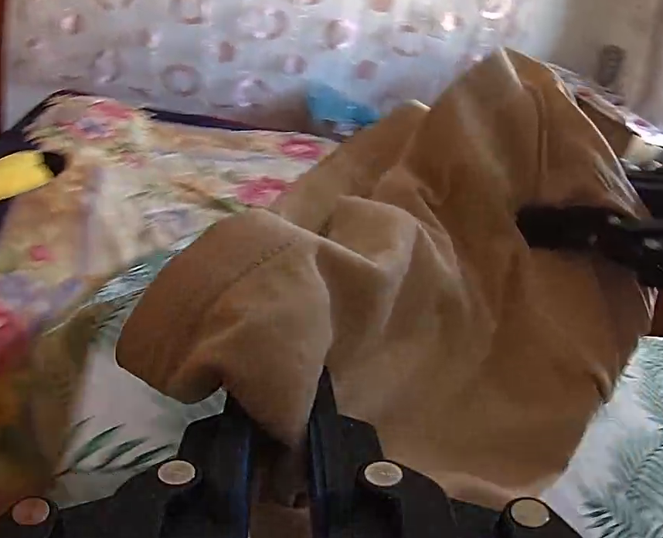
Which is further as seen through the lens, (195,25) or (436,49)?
(436,49)

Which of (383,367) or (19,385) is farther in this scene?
(19,385)

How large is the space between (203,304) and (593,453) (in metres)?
0.314

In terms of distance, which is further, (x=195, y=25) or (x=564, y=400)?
(x=195, y=25)

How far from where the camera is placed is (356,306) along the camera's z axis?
12.6 cm

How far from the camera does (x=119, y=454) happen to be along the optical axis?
0.664 ft

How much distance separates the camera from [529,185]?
8.03 inches

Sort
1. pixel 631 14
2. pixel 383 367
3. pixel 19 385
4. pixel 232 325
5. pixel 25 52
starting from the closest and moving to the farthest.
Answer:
pixel 232 325 → pixel 383 367 → pixel 19 385 → pixel 25 52 → pixel 631 14

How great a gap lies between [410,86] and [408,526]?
6.850ft

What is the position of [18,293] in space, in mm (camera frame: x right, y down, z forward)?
(-393, 32, 509)

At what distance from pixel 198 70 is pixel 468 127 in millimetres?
1799

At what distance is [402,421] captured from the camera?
0.467 ft

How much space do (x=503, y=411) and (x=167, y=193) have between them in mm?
880

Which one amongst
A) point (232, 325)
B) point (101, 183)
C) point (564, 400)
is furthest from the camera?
point (101, 183)

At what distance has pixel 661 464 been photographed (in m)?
0.294

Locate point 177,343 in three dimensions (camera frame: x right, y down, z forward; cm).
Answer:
(-3.4, 1.7, 10.2)

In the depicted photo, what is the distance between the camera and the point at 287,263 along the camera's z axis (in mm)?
109

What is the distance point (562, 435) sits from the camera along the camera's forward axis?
0.525ft

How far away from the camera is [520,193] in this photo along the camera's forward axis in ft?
0.666

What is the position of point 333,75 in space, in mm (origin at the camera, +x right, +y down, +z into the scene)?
(20, -807, 1881)

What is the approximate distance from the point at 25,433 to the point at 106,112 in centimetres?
93.2

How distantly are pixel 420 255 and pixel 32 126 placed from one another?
1.128m

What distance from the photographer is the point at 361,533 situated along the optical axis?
66mm
